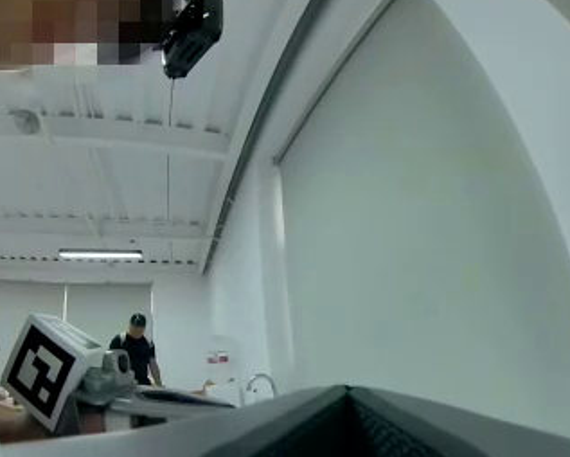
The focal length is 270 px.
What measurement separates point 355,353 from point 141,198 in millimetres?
2817

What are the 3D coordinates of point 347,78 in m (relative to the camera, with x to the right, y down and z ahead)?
(0.287, -0.765, 1.271)

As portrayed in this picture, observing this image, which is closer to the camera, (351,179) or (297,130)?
(351,179)

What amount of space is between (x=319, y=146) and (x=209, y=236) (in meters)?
2.40

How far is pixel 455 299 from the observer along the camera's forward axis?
609 mm

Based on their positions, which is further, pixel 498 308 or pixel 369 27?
pixel 369 27

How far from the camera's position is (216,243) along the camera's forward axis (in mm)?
3709

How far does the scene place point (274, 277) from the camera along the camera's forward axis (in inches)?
67.07

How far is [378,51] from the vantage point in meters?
1.05

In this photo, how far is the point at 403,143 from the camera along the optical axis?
0.87 metres

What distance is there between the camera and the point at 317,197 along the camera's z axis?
1428mm

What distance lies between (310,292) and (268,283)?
35.8 centimetres

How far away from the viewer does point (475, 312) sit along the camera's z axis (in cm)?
54.8

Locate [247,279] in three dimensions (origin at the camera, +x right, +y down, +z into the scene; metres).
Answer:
(-0.283, 0.371, 2.000)

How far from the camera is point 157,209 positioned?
10.379 feet

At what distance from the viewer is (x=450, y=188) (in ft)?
2.19

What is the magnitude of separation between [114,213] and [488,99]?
3651 millimetres

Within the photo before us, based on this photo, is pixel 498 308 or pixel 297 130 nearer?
pixel 498 308

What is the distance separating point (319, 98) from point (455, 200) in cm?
115.8

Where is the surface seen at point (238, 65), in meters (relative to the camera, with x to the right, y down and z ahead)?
(-0.330, -1.036, 1.664)

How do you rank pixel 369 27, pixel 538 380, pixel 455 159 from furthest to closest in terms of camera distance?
pixel 369 27 → pixel 455 159 → pixel 538 380

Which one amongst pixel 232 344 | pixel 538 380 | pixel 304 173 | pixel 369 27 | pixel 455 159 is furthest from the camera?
pixel 232 344

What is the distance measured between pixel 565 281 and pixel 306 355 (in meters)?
1.27
